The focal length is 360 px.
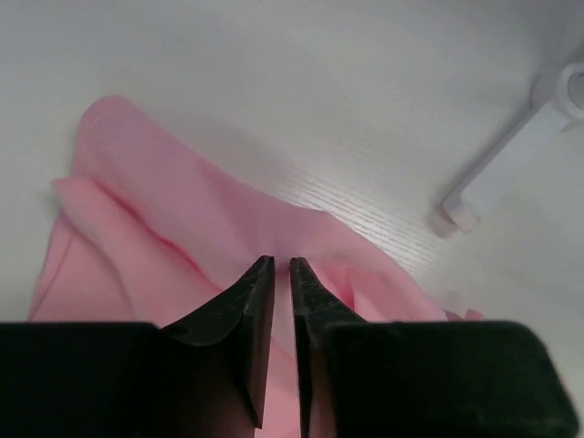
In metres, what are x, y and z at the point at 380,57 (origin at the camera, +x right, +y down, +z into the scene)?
(0.076, -0.148, 0.315)

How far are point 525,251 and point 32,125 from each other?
417 mm

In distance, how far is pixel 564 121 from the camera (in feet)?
1.08

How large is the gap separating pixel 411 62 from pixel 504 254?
19.3cm

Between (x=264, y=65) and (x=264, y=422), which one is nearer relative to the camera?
(x=264, y=422)

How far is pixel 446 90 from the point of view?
1.071 feet

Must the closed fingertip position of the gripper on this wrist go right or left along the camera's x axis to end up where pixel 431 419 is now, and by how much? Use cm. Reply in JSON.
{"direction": "right", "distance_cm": 1.7}

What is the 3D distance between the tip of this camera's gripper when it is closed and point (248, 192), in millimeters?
127

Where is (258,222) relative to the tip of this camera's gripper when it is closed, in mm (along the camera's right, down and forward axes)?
(-21, -18, 116)

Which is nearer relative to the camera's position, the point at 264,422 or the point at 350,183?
the point at 264,422

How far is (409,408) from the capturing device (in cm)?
3.0

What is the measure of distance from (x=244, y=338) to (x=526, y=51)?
0.41 metres

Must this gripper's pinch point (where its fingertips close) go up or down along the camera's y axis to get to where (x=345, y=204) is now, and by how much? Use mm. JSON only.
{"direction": "up", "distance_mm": 32}

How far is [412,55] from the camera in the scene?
1.058ft

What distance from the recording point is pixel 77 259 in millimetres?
241

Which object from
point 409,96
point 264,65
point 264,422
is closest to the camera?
point 264,422

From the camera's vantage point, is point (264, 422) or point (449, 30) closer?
point (264, 422)

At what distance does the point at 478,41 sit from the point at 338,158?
7.54 inches

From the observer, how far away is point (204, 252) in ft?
0.84

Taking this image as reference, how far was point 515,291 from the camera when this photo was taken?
1.052 feet

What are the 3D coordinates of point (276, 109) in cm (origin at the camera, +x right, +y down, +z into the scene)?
(-1.4, -9.3, 28.9)

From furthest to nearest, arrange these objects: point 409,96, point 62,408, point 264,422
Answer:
point 409,96, point 264,422, point 62,408

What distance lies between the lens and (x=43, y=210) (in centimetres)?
24.4

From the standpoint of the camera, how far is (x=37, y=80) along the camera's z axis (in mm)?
252

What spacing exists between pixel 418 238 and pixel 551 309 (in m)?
0.15

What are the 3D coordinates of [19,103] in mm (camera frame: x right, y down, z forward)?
(-193, -85, 248)

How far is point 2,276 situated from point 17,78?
0.14 meters
